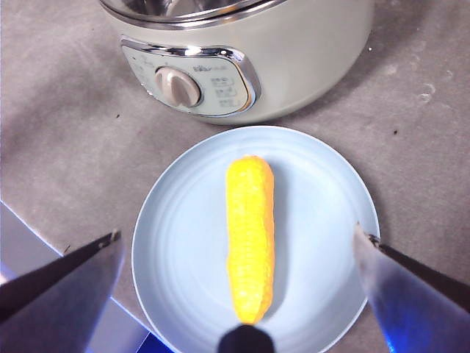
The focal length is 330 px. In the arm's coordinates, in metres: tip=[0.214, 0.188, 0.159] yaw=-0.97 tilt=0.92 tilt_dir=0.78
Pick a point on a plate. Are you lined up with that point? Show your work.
Plate: pixel (322, 196)
Spot straight below the gripper: (280, 303)
Gap right in the picture ≈ 0.042 m
Gap up in the picture ≈ 0.083 m
Picture right, in the arm's axes = (cos(yaw), sin(yaw)) = (cos(-0.97), sin(-0.97)) = (0.565, -0.825)
Picture up, in the arm's axes = (-sin(yaw), cos(yaw)) = (0.825, 0.565)
Move = gap right * picture right + gap up * picture up = 0.042 * (0.565, -0.825) + 0.083 * (0.825, 0.565) = (0.092, 0.012) m
Target = tip + move = (0.214, 0.188) + (0.092, 0.012) = (0.306, 0.200) m
Length of the move = sqrt(0.092^2 + 0.012^2) = 0.093 m
Lined up (within 0.02 m)? 0.093 >= 0.02, so no
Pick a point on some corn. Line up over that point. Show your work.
Corn: pixel (250, 179)
Spot straight below the gripper: (280, 303)
Gap right in the picture ≈ -0.013 m
Gap up in the picture ≈ 0.084 m
Picture right, in the arm's axes = (cos(yaw), sin(yaw)) = (cos(-0.97), sin(-0.97)) = (0.565, -0.825)
Picture up, in the arm's axes = (-sin(yaw), cos(yaw)) = (0.825, 0.565)
Move = gap right * picture right + gap up * picture up = -0.013 * (0.565, -0.825) + 0.084 * (0.825, 0.565) = (0.062, 0.058) m
Target = tip + move = (0.214, 0.188) + (0.062, 0.058) = (0.276, 0.246) m
Length of the move = sqrt(0.062^2 + 0.058^2) = 0.085 m
Lined up already (within 0.02 m)? 0.085 >= 0.02, so no
